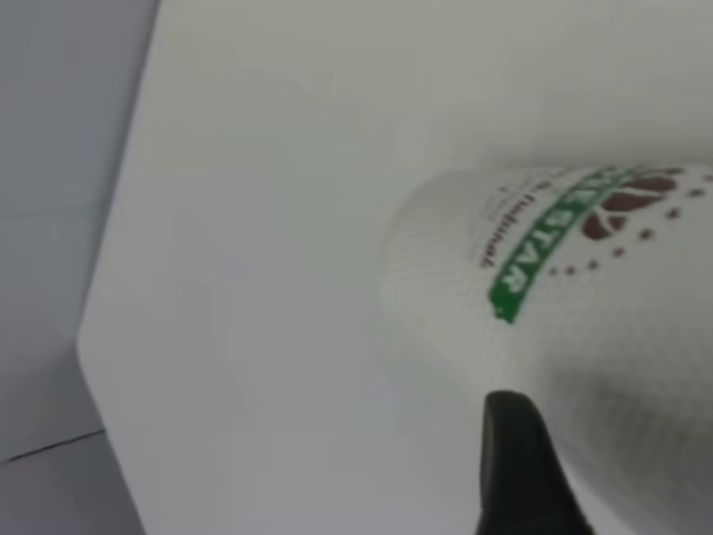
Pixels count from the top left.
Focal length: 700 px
Which would the camera see as farther away: pixel (391, 142) or pixel (117, 272)? -> That's pixel (117, 272).
Check whether the distance from the camera to pixel (376, 346) is below 480mm. Write 1 for yes and 0 for no. -> 1
What distance is pixel (400, 158) from the camera at? A rough figure will do. -> The camera is 281mm from pixel (400, 158).
Find the real distance, not the image one, between pixel (377, 518) and pixel (117, 272). A rough figure will do. -> I'd say 307mm.
